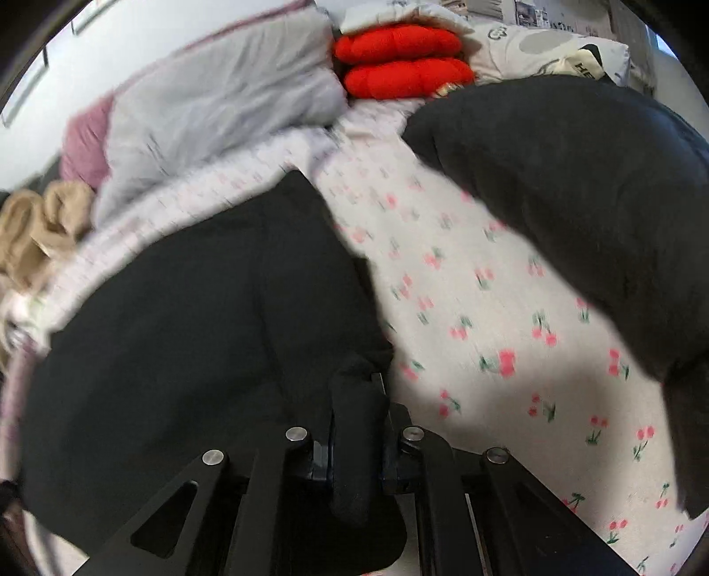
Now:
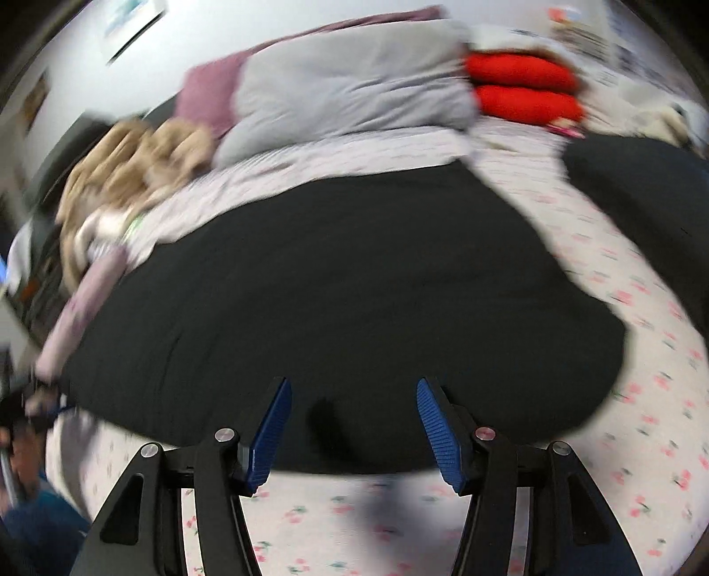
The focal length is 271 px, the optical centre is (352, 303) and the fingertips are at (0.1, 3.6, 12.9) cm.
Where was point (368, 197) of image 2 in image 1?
[190, 258]
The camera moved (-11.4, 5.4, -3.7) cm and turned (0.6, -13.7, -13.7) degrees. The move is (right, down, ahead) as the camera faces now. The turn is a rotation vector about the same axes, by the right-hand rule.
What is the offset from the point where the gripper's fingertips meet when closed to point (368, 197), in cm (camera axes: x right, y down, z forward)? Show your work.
Same point in image 1: (190, 258)
Lens distortion: too large to triangulate
Depth ≈ 32.2 cm
Right of the camera ≈ 1.9 cm
Down from the camera ≈ -13.4 cm
Offset = (right, down, depth) − fingertips = (1.9, -13.4, 32.2) − (0.1, 3.6, 12.9) = (1.8, -17.0, 19.3) cm
Is that point where the fingertips would close? no
